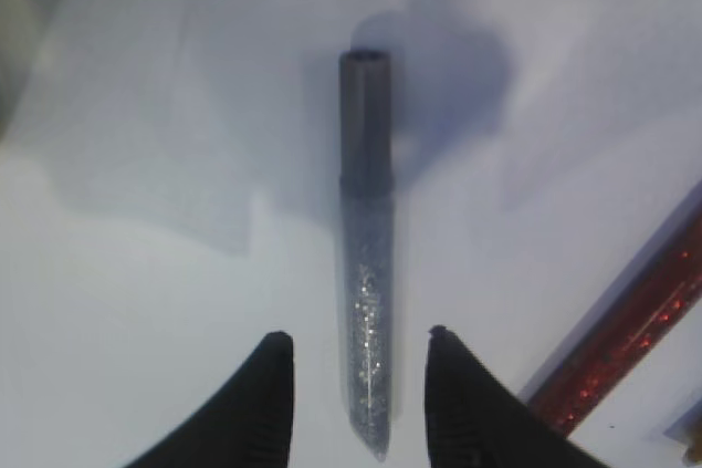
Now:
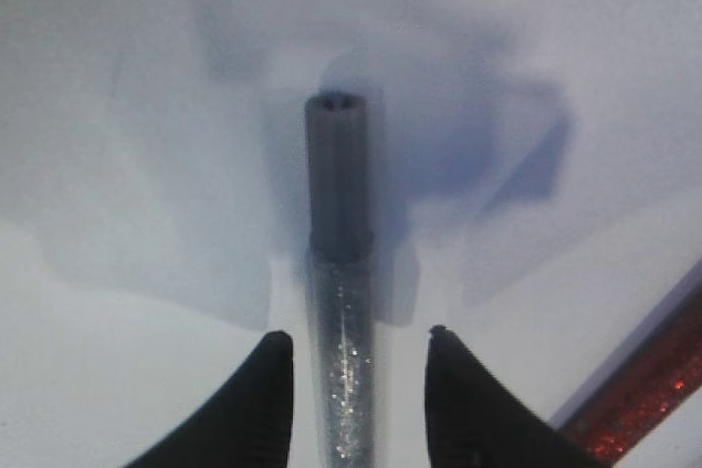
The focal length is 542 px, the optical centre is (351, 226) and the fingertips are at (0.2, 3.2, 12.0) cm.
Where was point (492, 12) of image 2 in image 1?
out of view
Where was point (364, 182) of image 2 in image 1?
[388, 124]
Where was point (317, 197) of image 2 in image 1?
[347, 138]
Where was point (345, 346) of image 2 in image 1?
[368, 278]
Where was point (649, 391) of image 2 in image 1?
[637, 325]
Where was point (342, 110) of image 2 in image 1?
[371, 61]
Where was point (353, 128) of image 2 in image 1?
[380, 77]
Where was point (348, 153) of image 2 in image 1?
[376, 97]
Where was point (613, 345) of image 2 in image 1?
[616, 272]
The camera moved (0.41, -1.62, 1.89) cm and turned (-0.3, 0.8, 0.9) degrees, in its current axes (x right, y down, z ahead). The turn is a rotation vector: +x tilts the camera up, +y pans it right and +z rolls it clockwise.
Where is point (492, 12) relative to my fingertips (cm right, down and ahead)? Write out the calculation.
Same point in image 1: out of view, so can't triangulate
Estimated depth ≈ 10.3 cm
Right of the camera = (x - centre x) * depth / focal length = (492 - 351) * 10.3 / 542 = 2.7 cm
Down from the camera = (y - centre y) * depth / focal length = (12 - 226) * 10.3 / 542 = -4.1 cm
From the fingertips = (right, down, depth) - fingertips = (2.7, -4.1, 10.3) - (0.2, 3.2, 12.0) = (2.5, -7.3, -1.7) cm
Would closing now pinch that exact spot? no
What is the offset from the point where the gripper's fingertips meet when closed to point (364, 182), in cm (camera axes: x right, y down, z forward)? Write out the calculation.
Same point in image 1: (388, 124)
Lens distortion: small
With the camera's turn undone = (388, 124) rotated by (0.3, -0.8, -0.9) degrees = (379, 121)
Parallax in y = 121 - 182 = -61 px
Pixels from centre = 121 - 226 = -105 px
Depth = (focal length * move down - pixels from centre * move ahead) / parallax = (542 * (-1.62) - (-105) * 1.89) / (-61) = (-878.04 - (-198.45)) / (-61) = -679.59 / (-61) = 11.1 cm
Right of the camera = (x - centre x) * depth / focal length = (364 - 351) * 11.1 / 542 = 0.3 cm
Down from the camera = (y - centre y) * depth / focal length = (182 - 226) * 11.1 / 542 = -0.9 cm
From the fingertips = (right, down, depth) - fingertips = (0.3, -0.9, 11.1) - (0.2, 3.2, 12.0) = (0.1, -4.1, -0.9) cm
Would closing now pinch that exact spot? no
